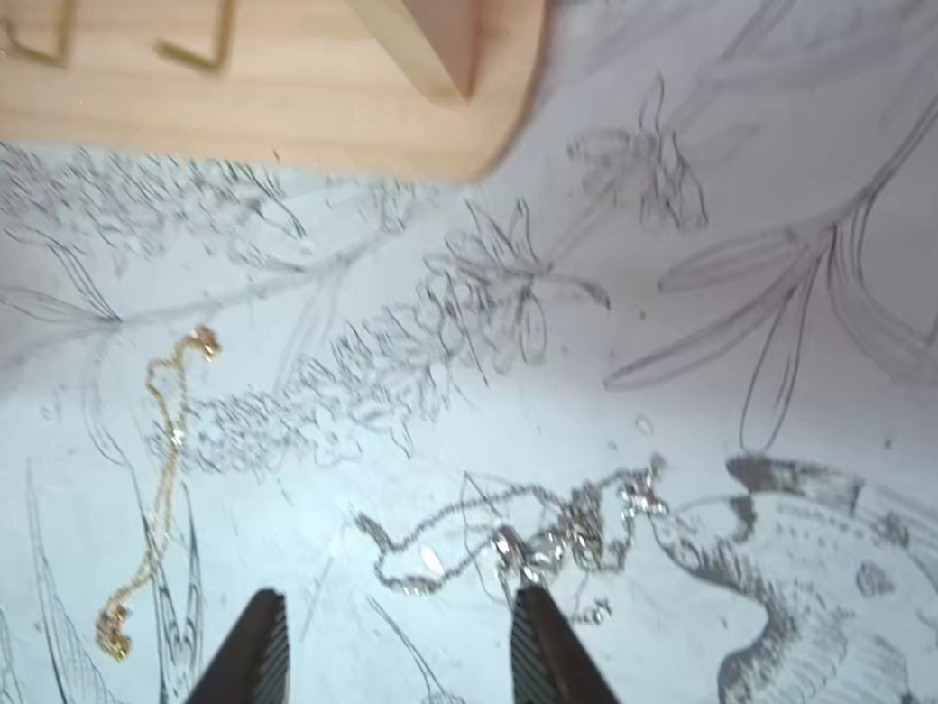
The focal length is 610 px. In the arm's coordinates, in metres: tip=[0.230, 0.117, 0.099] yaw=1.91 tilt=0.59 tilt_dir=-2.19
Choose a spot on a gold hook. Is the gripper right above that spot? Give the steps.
Gold hook: pixel (168, 50)
Where the gripper would land: (513, 464)
Error right in the picture ~ -0.114 m
Error up in the picture ~ 0.124 m
Picture right, in the arm's axes = (cos(yaw), sin(yaw)) = (cos(1.91), sin(1.91)) = (-0.333, 0.943)
Picture up, in the arm's axes = (-sin(yaw), cos(yaw)) = (-0.943, -0.333)
Move = error right * picture right + error up * picture up = -0.114 * (-0.333, 0.943) + 0.124 * (-0.943, -0.333) = (-0.079, -0.149) m
Goal = tip + move = (0.230, 0.117) + (-0.079, -0.149) = (0.151, -0.032) m
Distance to move = sqrt((-0.079)**2 + (-0.149)**2) = 0.169 m
Lined up (within 0.02 m)? 0.169 >= 0.02, so no
